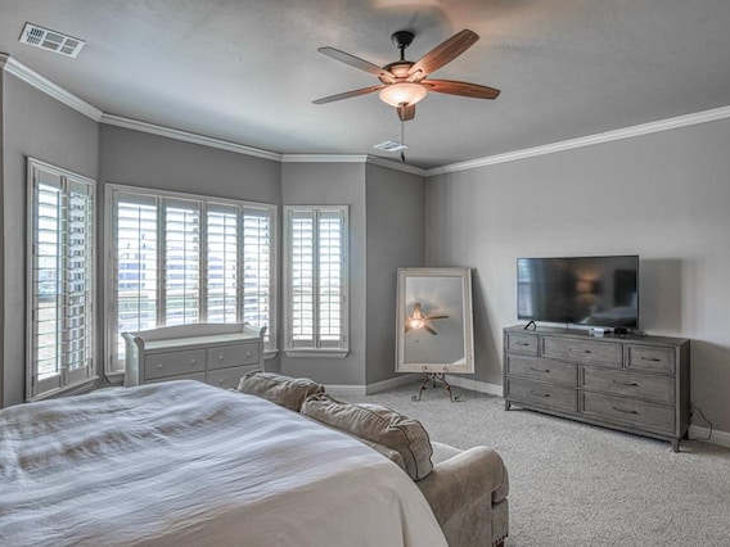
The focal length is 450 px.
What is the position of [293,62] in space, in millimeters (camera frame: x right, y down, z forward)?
(-466, -1387, 2995)

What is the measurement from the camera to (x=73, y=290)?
146 inches

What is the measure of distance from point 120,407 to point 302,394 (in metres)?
0.88

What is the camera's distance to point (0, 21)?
101 inches

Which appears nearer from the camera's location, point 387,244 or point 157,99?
point 157,99

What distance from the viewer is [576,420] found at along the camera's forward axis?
169 inches

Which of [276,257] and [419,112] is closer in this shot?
[419,112]

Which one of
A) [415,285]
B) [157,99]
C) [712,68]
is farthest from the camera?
[415,285]

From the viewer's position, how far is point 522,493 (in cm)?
295

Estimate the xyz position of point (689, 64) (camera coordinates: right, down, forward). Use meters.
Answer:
(2.13, -1.37, 2.92)

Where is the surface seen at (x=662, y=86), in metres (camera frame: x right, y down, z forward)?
(2.19, -1.38, 3.28)

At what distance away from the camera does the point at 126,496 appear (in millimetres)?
1347

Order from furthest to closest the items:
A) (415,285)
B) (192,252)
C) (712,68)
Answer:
1. (415,285)
2. (192,252)
3. (712,68)

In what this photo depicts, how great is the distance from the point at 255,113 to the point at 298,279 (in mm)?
2010

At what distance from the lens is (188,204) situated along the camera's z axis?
462cm

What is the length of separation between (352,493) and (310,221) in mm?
4206

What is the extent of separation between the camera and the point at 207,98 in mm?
3667

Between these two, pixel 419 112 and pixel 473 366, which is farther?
pixel 473 366

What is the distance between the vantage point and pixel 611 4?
229 cm

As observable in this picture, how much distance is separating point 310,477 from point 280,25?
2329mm

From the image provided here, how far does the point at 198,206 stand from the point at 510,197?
3468mm

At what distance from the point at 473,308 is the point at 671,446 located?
2473mm

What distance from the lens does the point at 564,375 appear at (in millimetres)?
4267
